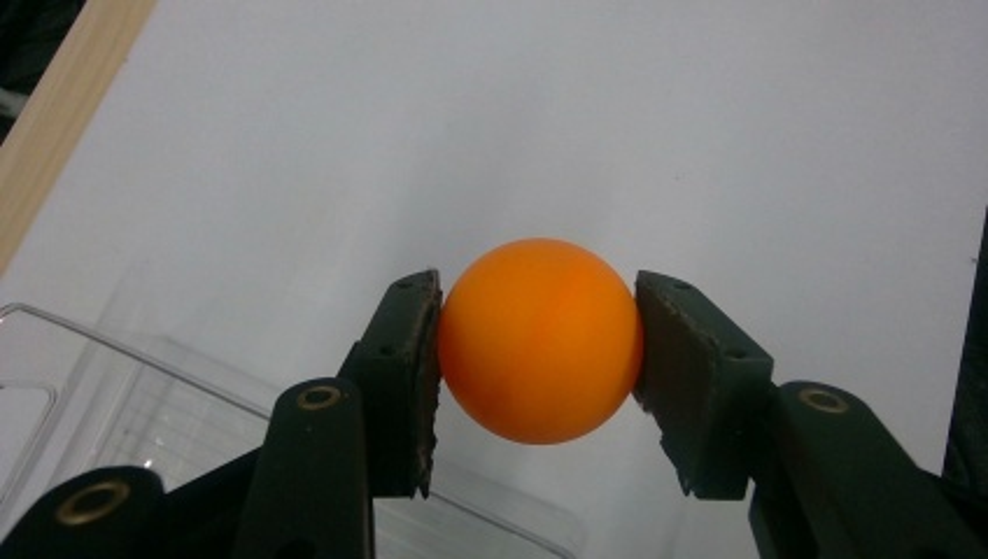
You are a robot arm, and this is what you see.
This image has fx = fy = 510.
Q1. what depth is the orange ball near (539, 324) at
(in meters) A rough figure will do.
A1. 0.08 m

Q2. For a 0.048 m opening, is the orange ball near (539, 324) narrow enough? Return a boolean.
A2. true

